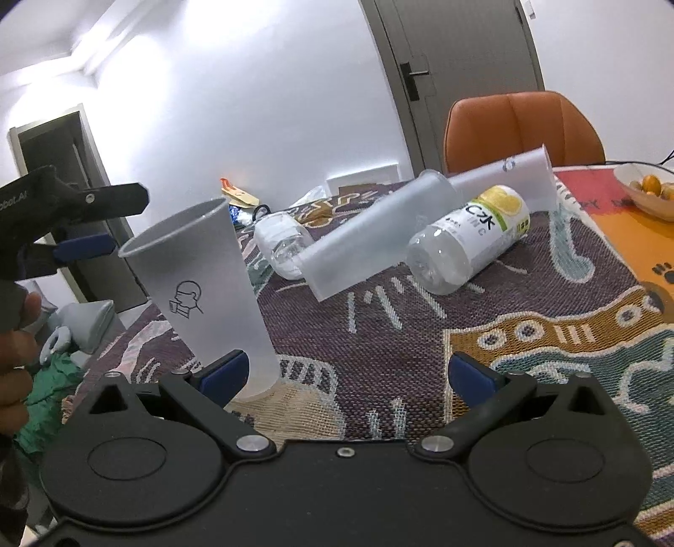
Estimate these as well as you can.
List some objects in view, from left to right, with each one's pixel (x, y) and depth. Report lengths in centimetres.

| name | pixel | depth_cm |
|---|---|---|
| grey cushion | [87, 322] | 122.5 |
| translucent plastic cup | [191, 264] | 17.0 |
| clear plastic bottle | [279, 237] | 36.9 |
| translucent plastic cup | [376, 240] | 32.2 |
| grey door | [436, 54] | 132.7 |
| clear plastic bottle | [442, 257] | 25.6 |
| brown leather chair | [480, 131] | 71.8 |
| translucent plastic cup | [530, 174] | 30.1 |

